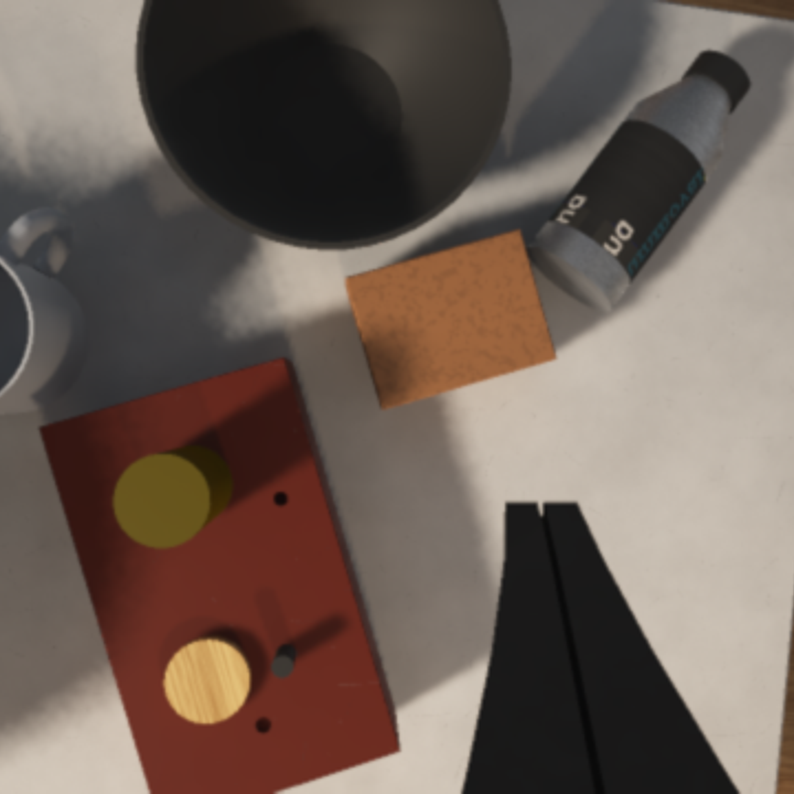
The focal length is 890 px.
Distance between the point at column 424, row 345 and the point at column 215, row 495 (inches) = 4.6 in
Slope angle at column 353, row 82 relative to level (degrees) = 0°
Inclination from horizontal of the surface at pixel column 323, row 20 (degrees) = 46°
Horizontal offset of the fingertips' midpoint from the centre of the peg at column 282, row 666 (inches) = 4.3 in
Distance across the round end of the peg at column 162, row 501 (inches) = 1.3 in
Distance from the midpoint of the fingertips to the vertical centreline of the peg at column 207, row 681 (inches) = 5.3 in
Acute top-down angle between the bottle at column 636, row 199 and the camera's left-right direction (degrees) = 53°
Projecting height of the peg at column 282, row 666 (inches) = 0.7 in
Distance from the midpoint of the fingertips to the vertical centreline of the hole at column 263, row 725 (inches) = 5.5 in
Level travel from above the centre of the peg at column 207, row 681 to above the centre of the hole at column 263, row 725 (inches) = 1.2 in
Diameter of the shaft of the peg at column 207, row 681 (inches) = 1.4 in
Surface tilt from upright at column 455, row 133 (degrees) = 34°
